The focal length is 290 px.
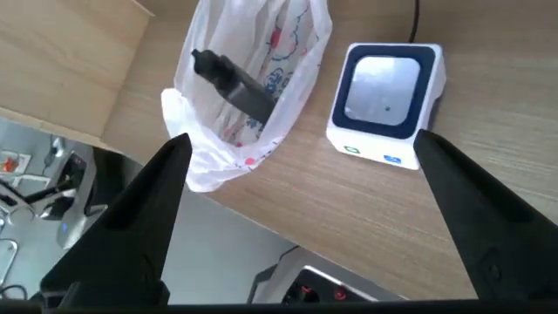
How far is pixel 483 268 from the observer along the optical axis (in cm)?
8.5

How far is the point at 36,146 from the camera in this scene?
2.336m

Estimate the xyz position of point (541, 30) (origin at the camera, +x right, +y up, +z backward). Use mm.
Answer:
(269, 128, -290)

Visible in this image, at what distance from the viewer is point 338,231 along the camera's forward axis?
329 millimetres

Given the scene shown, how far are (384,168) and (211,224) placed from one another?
1.114 m

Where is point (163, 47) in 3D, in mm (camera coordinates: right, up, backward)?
(-255, 242, -631)

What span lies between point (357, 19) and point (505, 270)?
15.83 inches

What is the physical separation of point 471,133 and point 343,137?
0.130 meters

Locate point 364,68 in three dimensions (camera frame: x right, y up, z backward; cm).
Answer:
(9.0, 9.3, -30.0)

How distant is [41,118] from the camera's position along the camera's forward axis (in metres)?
0.580

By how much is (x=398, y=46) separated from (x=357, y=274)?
242 mm

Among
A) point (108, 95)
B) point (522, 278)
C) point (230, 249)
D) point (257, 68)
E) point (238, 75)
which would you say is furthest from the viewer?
point (230, 249)

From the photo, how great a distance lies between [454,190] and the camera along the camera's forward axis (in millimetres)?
95

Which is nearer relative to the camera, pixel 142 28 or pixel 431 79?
pixel 431 79

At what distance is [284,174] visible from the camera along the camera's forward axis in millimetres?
385

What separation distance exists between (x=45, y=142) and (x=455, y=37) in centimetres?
283.4

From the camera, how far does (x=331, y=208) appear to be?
34.1 centimetres

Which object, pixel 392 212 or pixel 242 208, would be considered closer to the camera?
pixel 392 212

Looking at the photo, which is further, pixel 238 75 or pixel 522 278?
pixel 238 75

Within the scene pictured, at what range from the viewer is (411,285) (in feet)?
0.918

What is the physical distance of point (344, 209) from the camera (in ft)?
1.092

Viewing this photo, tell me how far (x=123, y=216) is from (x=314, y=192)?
0.290 m

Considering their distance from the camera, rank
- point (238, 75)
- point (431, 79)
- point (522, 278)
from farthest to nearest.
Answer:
1. point (238, 75)
2. point (431, 79)
3. point (522, 278)
